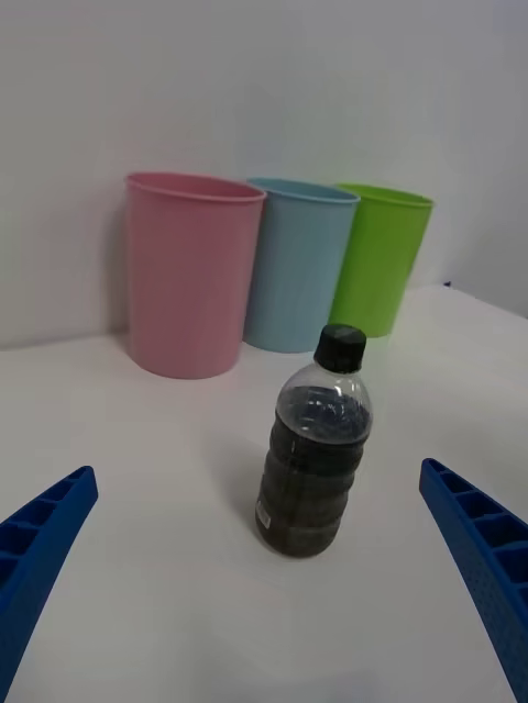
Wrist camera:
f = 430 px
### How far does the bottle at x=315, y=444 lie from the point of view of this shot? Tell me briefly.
From the viewpoint of this photo, the bottle at x=315, y=444 is 29 cm away.

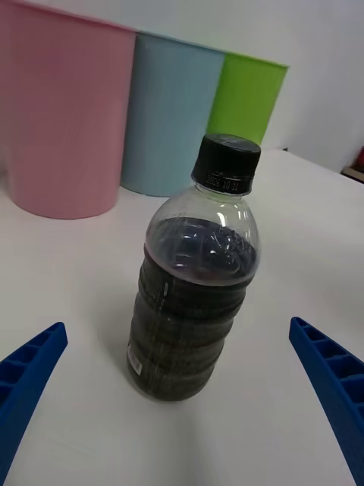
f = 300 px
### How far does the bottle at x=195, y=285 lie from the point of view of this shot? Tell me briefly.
From the viewpoint of this photo, the bottle at x=195, y=285 is 15 cm away.

